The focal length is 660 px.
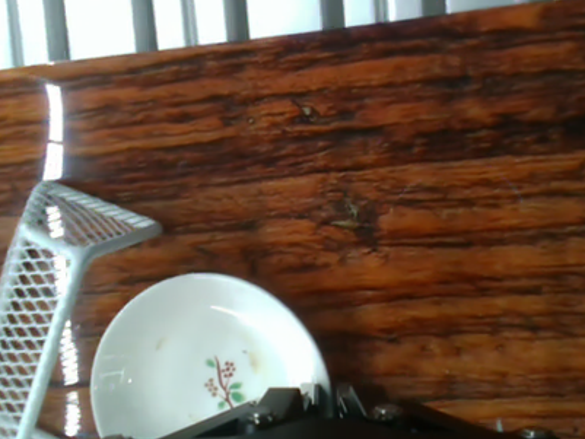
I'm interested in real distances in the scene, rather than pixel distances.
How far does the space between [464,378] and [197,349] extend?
10.8 cm

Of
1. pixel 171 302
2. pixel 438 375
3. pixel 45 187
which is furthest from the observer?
pixel 45 187

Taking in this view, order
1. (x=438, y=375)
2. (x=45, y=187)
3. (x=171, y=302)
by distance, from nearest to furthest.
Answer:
1. (x=171, y=302)
2. (x=438, y=375)
3. (x=45, y=187)

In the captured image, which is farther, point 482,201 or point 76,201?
point 76,201

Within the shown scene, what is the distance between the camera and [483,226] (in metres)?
0.258

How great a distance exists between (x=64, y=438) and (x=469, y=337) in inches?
7.46

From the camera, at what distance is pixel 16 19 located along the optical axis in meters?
0.296

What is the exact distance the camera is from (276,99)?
27.2cm

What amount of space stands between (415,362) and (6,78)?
0.215 metres

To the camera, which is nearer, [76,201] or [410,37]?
[410,37]

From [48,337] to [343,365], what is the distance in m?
0.116

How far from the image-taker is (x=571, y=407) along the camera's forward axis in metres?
0.257

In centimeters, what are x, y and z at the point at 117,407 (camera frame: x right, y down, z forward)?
(-6.7, 7.2, 25.9)

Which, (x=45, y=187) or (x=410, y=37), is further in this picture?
(x=45, y=187)

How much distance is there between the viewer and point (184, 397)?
26.4 cm

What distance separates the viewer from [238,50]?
27.3 cm

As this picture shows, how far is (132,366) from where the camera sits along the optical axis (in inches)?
10.20

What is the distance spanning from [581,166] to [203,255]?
0.158 m

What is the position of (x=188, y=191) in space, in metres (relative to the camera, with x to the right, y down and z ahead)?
(-0.044, -0.012, 0.285)

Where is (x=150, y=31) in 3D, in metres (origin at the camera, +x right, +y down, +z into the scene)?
(-0.059, -0.079, 0.282)

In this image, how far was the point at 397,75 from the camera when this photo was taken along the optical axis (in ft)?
0.850

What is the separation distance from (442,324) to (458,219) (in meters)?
0.044

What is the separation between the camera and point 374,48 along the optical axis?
260 mm
